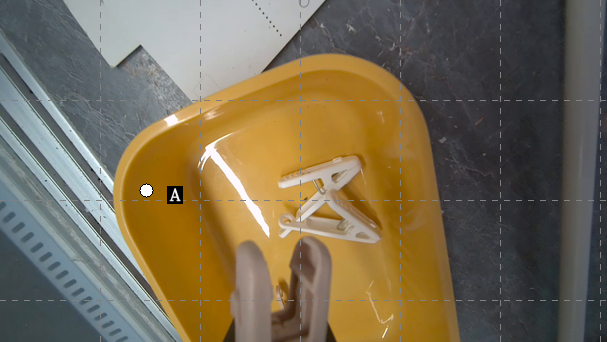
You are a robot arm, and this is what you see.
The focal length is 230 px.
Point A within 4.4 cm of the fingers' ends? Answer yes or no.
no
